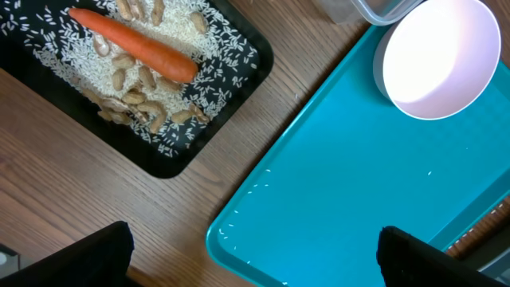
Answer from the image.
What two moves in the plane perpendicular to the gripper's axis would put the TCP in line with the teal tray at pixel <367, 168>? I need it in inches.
5.8 in to the right; 4.2 in down
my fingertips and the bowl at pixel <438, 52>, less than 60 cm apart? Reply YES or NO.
YES
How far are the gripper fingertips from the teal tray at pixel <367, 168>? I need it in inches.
11.2 in
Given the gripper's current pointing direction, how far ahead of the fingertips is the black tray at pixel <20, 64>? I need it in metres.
0.199 m
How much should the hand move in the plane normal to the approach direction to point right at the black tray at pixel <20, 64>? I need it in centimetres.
24.0 cm to the left; 3.1 cm up
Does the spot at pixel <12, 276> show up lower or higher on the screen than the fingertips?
lower
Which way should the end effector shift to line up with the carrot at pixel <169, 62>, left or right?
left
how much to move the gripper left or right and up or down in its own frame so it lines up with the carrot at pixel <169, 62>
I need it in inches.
3.4 in to the left; 1.3 in up
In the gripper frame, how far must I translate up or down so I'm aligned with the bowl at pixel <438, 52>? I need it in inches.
1.5 in up
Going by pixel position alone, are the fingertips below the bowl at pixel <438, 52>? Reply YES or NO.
YES
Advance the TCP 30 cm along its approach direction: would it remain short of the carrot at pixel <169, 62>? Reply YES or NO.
NO
